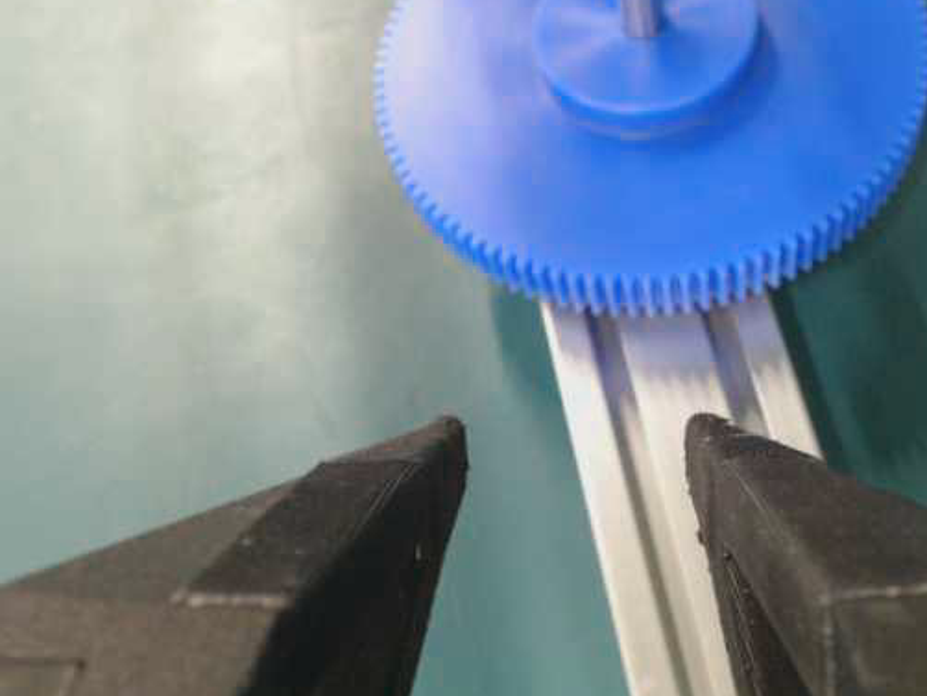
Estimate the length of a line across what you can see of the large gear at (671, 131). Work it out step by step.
Actual span ≈ 13.8 cm
Opposite edges: (379, 131), (920, 131)
Span in the image = 920 - 379 = 541 px
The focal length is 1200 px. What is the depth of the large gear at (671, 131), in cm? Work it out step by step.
Depth = focal length · actual span / span in the image = 1200 · 13.8 / 541 = 30.6 cm
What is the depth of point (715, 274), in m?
0.288
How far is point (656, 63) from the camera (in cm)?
30.4
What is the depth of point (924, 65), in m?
0.303
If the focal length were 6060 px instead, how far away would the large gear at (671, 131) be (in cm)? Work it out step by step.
Depth = focal length · actual span / span in the image = 6060 · 13.8 / 541 = 154.6 cm
